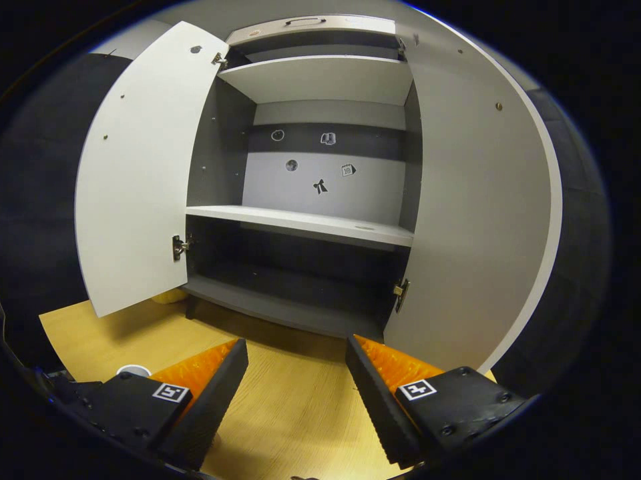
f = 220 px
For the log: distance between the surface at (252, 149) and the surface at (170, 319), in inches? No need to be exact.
~26 in
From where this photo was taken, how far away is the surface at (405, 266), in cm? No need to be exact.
It's roughly 36 cm from the lens.
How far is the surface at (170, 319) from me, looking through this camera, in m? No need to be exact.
0.48 m, roughly.
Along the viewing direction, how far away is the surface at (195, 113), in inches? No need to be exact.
Close to 13 in.
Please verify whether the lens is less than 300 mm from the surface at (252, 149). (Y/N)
N
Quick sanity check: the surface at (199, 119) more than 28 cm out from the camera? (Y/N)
Y
